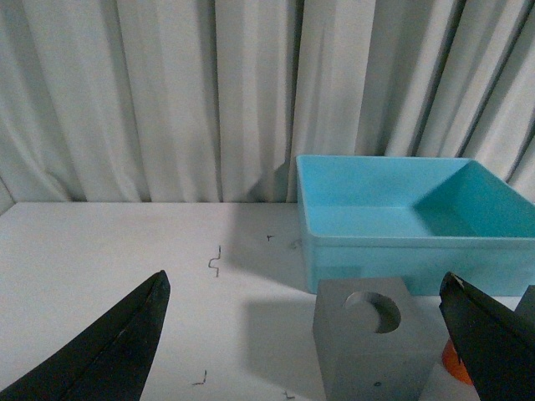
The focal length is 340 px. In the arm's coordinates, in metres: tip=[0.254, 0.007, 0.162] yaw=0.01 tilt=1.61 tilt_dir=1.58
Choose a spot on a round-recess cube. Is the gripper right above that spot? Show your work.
Round-recess cube: pixel (368, 350)
Going straight down, the gripper lands: below the image
Error right in the image ≈ 0.076 m
Error up in the image ≈ 0.099 m
Image right, in the arm's axes = (cos(yaw), sin(yaw)) = (cos(0.01), sin(0.01)) = (1.000, 0.010)
Image up, in the arm's axes = (-sin(yaw), cos(yaw)) = (-0.010, 1.000)
Move = error right × image right + error up × image up = 0.076 × (1.000, 0.010) + 0.099 × (-0.010, 1.000) = (0.075, 0.100) m
Target = tip + move = (0.254, 0.007) + (0.075, 0.100) = (0.329, 0.107) m
Distance to move = √(0.075² + 0.100²) = 0.125 m
Lined up (within 0.02 m)? 0.125 ≥ 0.02, so no
